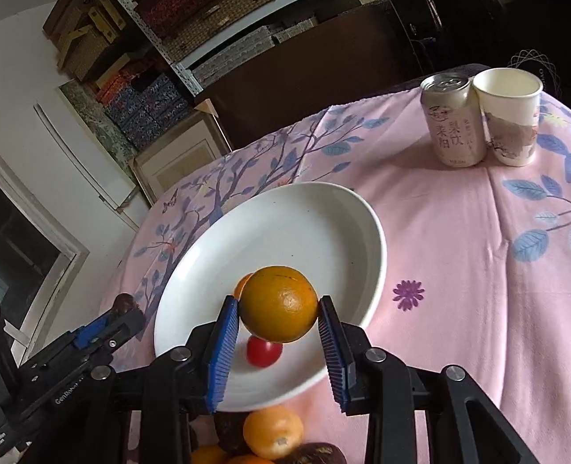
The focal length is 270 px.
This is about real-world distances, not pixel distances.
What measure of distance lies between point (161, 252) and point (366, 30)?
38.18 inches

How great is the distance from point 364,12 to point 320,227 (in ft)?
3.02

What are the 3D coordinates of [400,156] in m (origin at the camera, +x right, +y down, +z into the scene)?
(0.139, -0.092, 0.302)

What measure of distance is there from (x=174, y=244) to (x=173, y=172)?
38.50 inches

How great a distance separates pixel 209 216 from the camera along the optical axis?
45.2 cm

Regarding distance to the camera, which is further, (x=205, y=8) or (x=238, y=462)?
(x=205, y=8)

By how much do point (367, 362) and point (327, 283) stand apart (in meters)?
0.16

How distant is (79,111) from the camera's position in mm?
1097

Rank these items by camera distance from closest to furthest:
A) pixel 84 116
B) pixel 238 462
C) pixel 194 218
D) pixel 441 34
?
pixel 238 462
pixel 194 218
pixel 441 34
pixel 84 116

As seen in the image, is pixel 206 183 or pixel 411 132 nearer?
pixel 411 132

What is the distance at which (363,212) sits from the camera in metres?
0.23

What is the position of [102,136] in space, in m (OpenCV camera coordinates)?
(-1.047, -0.554, 1.239)

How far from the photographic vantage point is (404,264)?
0.694ft

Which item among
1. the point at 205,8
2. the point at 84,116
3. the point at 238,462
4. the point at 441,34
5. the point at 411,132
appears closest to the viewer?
the point at 238,462

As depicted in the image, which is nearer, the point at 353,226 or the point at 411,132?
the point at 353,226

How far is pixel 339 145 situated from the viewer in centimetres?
38.4

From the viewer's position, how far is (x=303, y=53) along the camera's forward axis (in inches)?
34.55

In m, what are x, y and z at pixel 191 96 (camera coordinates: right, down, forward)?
(-0.456, -0.662, 1.158)

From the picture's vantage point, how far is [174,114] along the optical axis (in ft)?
4.07

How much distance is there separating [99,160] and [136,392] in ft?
5.20

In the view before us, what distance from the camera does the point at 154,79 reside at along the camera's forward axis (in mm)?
1183

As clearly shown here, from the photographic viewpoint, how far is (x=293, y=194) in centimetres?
32.0

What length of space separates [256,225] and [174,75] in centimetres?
116.9
